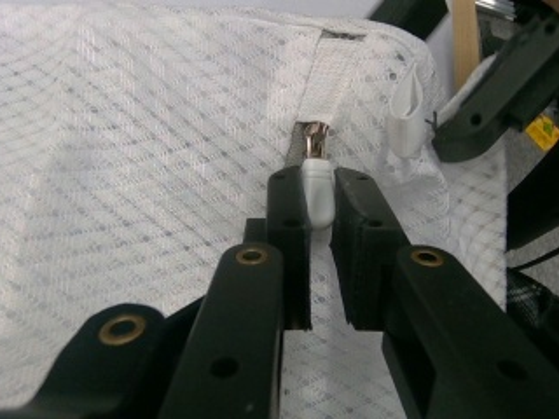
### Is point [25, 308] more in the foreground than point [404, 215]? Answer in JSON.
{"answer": true}

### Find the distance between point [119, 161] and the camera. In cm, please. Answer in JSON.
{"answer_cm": 15.1}

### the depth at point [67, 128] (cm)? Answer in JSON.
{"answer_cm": 15.1}

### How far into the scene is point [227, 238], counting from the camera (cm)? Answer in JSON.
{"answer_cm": 15.0}

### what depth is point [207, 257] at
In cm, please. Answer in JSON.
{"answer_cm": 14.7}

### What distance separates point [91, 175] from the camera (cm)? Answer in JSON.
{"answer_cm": 14.8}

